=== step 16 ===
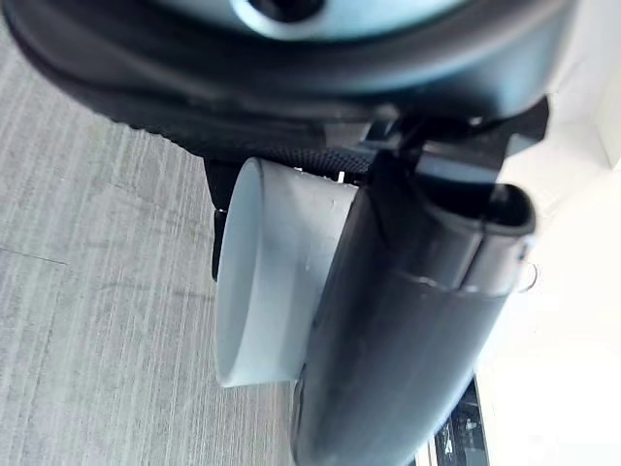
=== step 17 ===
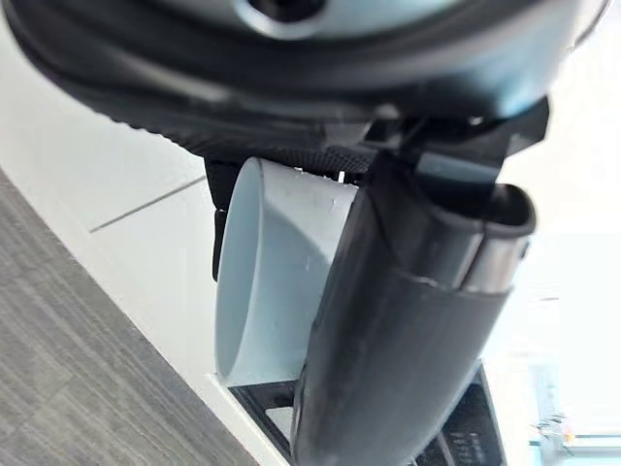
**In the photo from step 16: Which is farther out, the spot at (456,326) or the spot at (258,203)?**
The spot at (258,203).

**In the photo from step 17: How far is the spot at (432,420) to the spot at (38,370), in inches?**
30.3 in.

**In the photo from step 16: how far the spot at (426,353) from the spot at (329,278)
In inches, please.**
1.1 in.

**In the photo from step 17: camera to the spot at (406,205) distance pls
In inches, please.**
2.1 in.

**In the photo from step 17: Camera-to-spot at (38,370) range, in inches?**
21.7 in.

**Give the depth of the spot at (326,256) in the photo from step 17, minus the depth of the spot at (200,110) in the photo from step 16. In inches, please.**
1.5 in.

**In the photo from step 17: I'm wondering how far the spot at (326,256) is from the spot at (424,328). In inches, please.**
1.5 in.

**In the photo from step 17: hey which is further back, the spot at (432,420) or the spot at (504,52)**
The spot at (432,420).

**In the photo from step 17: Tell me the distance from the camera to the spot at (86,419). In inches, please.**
23.5 in.

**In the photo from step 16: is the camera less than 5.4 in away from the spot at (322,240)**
Yes.

